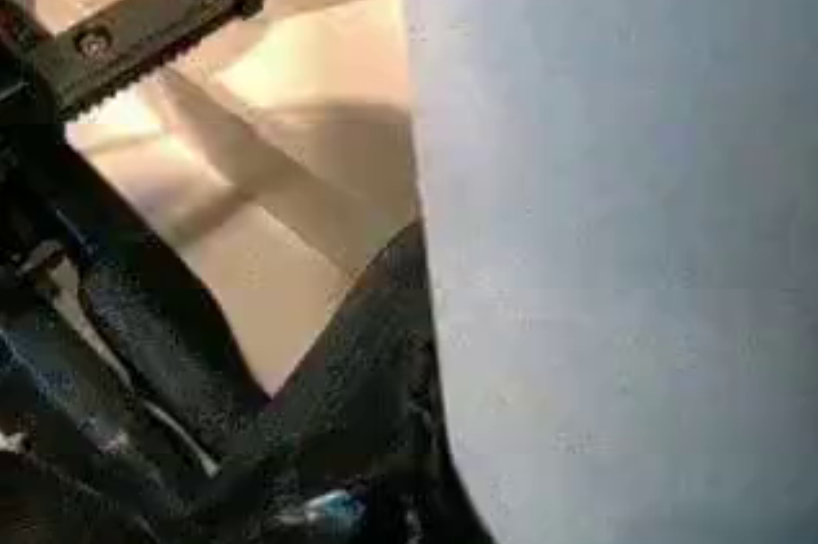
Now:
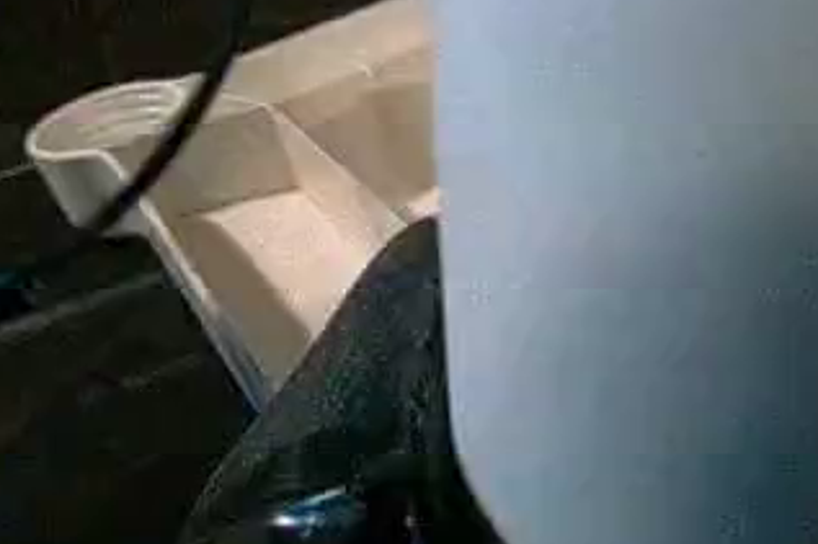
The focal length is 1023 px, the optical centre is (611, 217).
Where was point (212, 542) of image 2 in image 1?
on the gripper
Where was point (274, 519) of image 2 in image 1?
on the gripper
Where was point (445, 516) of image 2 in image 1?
on the gripper
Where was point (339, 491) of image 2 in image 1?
on the gripper
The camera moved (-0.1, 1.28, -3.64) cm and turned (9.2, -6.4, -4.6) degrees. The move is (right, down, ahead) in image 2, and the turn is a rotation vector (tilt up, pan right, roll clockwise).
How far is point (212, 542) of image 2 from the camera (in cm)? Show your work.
Same point in image 1: it moves with the camera, so can't triangulate
Estimated depth ≈ 6.2 cm
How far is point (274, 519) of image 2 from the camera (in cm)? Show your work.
Same point in image 1: it moves with the camera, so can't triangulate
Estimated depth ≈ 6.3 cm
